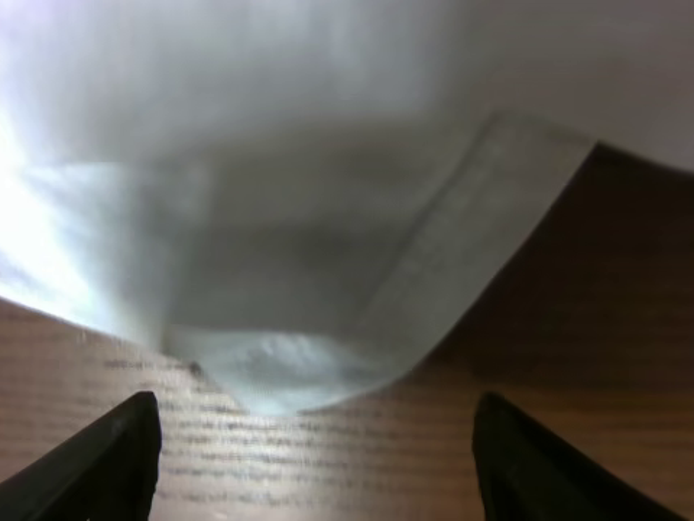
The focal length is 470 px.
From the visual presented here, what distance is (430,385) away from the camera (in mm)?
111

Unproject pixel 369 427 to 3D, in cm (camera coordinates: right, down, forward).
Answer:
(0.5, 4.0, 11.3)

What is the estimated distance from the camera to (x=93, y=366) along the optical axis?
10.7 cm

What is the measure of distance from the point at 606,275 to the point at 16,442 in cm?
14.5

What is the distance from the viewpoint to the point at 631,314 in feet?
0.354

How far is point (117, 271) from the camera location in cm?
10.1

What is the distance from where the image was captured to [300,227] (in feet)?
0.329

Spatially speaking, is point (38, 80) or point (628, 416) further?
point (628, 416)

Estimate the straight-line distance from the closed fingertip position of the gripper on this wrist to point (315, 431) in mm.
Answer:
20

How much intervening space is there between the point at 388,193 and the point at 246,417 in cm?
6.3

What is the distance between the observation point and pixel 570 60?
0.094 meters

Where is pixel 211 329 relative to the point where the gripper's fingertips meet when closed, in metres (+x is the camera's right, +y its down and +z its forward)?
(-0.024, -0.019, 0.011)

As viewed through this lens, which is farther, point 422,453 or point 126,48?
point 422,453

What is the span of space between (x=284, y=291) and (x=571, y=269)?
2.47 inches

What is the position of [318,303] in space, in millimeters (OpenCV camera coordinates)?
(-6, 10, 105)

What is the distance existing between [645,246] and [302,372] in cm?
8.0

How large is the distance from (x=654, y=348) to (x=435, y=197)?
6.1 cm

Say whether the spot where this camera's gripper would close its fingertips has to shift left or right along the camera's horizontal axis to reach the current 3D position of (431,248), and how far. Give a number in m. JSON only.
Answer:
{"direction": "right", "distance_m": 0.025}

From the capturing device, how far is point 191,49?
9.0cm

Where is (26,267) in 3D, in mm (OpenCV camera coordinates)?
(-72, 1, 100)

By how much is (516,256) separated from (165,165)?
7.7 cm

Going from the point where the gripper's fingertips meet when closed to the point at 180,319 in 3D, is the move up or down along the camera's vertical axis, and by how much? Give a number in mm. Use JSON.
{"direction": "up", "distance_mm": 21}

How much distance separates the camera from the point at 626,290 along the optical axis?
10.6 centimetres

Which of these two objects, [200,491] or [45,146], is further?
[200,491]

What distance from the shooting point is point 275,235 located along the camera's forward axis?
0.101 meters
